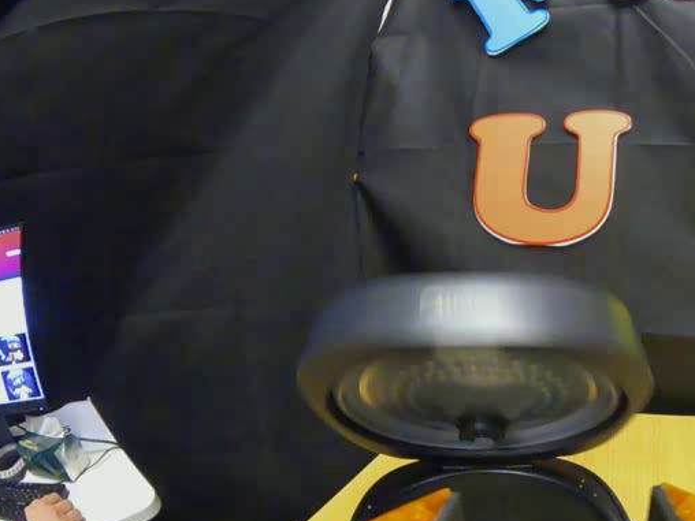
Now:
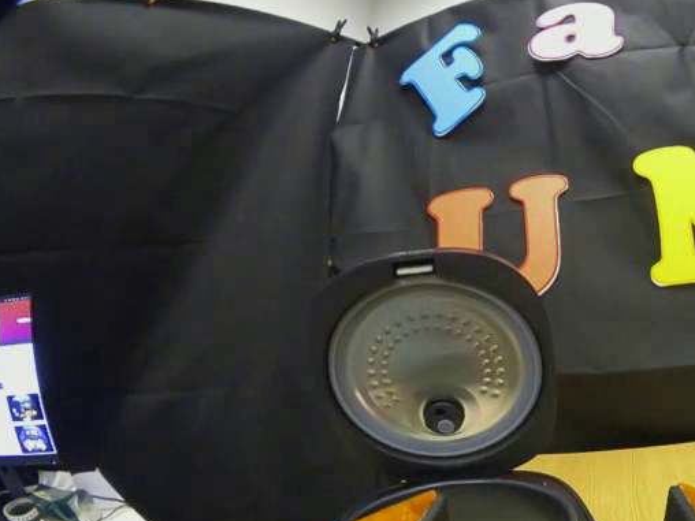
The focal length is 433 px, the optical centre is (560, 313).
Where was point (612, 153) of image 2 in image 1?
[685, 100]
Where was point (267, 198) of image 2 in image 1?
[293, 111]
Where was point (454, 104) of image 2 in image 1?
[513, 24]
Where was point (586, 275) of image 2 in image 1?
[637, 224]
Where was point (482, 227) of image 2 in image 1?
[529, 156]
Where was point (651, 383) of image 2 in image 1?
[685, 352]
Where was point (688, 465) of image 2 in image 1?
out of view
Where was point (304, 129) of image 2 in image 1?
[341, 38]
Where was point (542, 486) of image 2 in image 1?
[580, 487]
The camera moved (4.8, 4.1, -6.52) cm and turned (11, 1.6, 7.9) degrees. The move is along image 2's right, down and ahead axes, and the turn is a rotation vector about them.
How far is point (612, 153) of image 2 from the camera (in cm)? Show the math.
Match in image 1: (685, 100)
Lens distortion: too large to triangulate
Depth by eye ~ 78.9 cm
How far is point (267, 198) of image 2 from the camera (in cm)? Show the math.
Match in image 1: (293, 111)
Lens distortion: too large to triangulate
Depth by eye ~ 79.7 cm
